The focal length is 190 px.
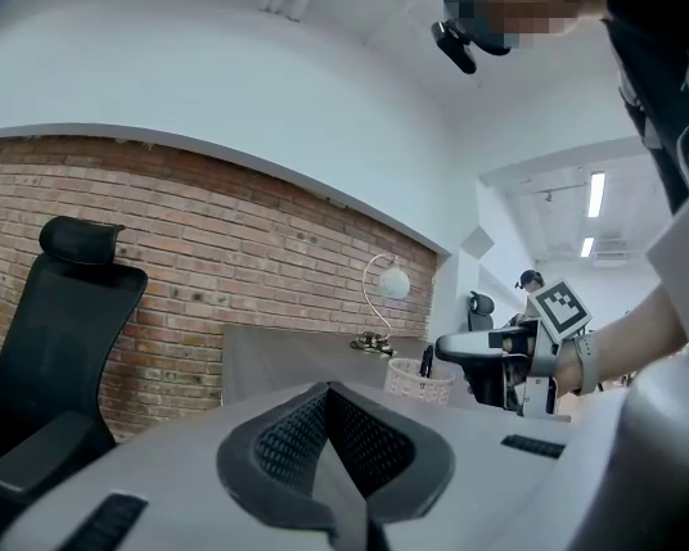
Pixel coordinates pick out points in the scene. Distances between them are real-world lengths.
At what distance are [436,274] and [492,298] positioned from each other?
5.701 feet

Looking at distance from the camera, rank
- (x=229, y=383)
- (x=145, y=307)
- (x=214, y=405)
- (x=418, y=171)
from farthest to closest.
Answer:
1. (x=418, y=171)
2. (x=214, y=405)
3. (x=145, y=307)
4. (x=229, y=383)

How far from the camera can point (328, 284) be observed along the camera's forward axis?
0.976 metres

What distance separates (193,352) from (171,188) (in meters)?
0.689

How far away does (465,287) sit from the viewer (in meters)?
1.427

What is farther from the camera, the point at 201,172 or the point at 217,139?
the point at 201,172

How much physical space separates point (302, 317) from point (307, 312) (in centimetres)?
3.5

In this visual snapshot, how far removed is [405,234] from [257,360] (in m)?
1.137

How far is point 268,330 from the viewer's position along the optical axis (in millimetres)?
739

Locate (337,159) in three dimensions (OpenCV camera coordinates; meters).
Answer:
(-0.027, -0.571, 0.879)

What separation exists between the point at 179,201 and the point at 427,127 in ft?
6.173

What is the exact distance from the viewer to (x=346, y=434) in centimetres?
8.4

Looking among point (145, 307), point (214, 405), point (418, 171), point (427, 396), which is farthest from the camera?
point (418, 171)

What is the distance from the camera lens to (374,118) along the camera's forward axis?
1054mm

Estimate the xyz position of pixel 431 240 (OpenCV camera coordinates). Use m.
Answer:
(0.601, -0.241, 1.290)

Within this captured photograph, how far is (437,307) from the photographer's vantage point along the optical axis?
1434mm

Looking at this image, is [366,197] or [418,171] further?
[418,171]

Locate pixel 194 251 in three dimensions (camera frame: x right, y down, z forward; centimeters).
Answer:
(-59.1, -10.3, 63.8)

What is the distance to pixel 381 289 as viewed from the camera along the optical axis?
792mm

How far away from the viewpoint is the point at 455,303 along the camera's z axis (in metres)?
1.331

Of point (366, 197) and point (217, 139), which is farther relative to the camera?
point (366, 197)

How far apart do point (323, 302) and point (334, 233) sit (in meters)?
0.369

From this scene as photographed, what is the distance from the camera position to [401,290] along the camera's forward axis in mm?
788
